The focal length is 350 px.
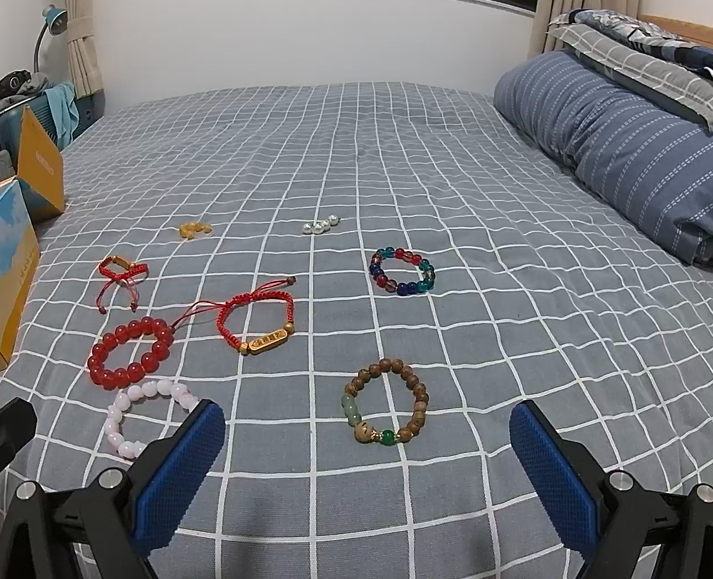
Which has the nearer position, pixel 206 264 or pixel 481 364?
pixel 481 364

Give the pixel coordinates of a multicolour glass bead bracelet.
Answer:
(403, 271)

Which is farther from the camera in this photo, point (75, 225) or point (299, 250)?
point (75, 225)

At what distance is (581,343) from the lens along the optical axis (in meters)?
0.249

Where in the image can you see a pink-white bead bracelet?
(143,418)

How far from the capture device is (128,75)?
0.967 metres

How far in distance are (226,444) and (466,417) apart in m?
0.145

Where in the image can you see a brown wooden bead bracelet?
(386, 401)

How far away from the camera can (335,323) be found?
0.864 feet

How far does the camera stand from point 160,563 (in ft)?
0.389

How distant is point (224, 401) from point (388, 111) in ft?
2.980

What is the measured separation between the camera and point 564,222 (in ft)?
1.370

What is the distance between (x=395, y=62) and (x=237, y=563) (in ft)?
4.274

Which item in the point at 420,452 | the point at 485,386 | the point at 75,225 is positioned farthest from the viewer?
the point at 75,225

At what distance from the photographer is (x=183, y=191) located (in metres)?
0.484

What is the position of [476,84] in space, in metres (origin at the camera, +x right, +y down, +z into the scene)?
(0.420, -0.743, 1.071)

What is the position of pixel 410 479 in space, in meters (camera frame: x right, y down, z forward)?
(0.028, 0.100, 0.166)

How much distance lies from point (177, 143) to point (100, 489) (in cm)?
88.7

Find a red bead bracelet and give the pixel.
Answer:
(131, 350)

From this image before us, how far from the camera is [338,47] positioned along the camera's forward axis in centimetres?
100.0

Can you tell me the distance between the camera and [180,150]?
69.5cm
